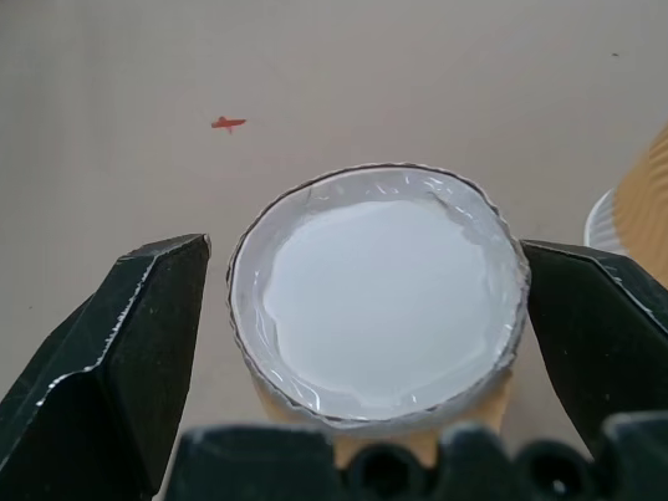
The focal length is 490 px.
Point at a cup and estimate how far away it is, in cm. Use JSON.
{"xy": [378, 281], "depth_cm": 8.8}
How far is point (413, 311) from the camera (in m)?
0.083
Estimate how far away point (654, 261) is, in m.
0.151
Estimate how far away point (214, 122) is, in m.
0.229
